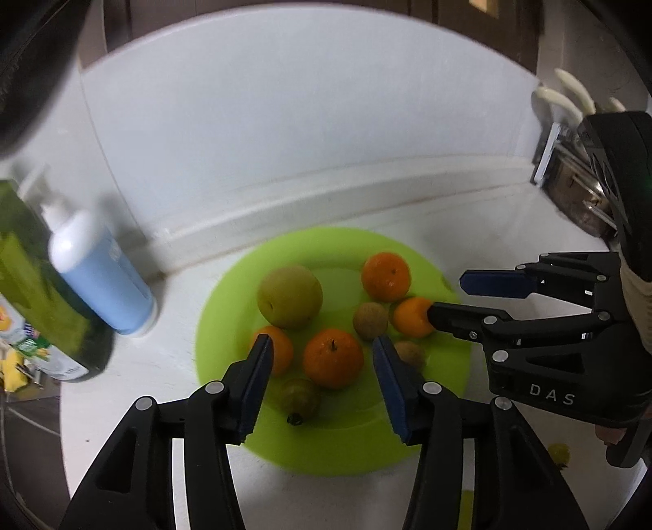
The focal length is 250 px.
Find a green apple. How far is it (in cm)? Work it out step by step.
Pixel: (288, 297)
Edges: (267, 274), (312, 319)
Apparent size = √((312 - 267)² + (319 - 274)²) = 64 px
Actual size ≈ 4.6 cm
Distance = focal length · actual size / apparent size = 250 · 4.6 / 64 = 18.0 cm
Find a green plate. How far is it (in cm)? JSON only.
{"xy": [351, 438], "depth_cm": 13.8}
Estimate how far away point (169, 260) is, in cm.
24.5
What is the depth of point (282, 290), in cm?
17.5
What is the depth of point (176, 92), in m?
0.141
